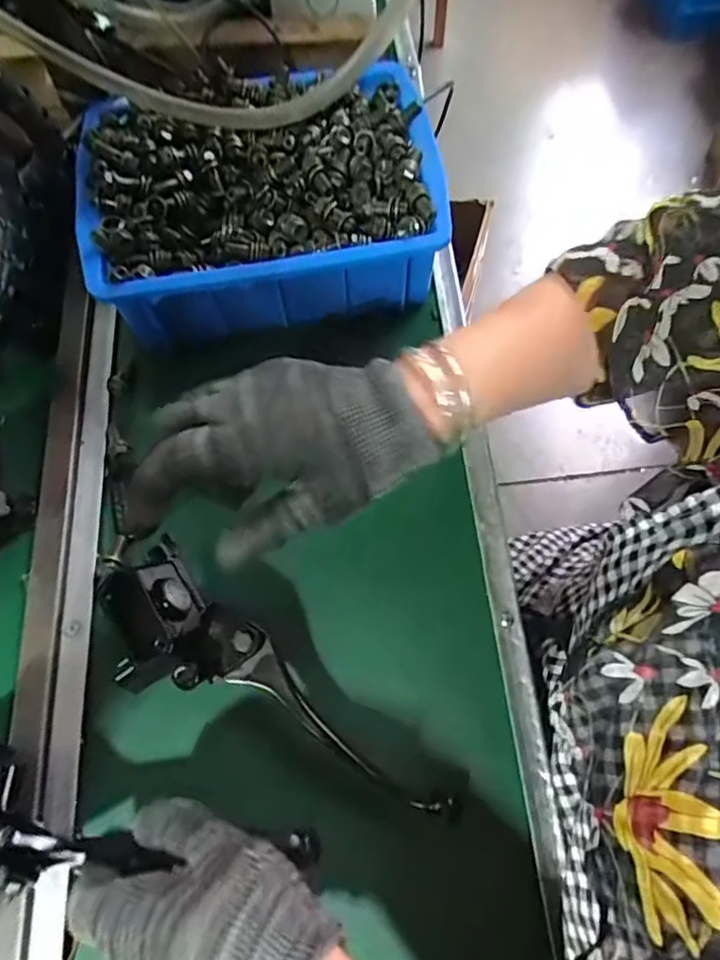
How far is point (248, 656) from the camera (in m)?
0.30
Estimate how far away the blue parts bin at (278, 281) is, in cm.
42.9
